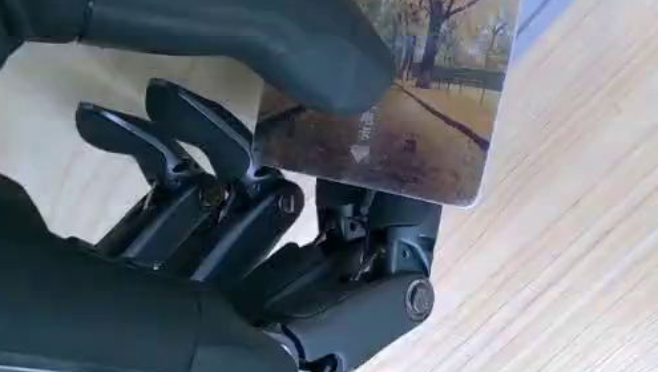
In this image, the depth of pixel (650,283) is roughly 0.22 meters.
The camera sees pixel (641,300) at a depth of 0.22 meters.
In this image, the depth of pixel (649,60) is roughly 0.17 meters.
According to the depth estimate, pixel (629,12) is 0.16 meters from the camera.
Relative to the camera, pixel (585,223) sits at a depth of 0.20 meters.
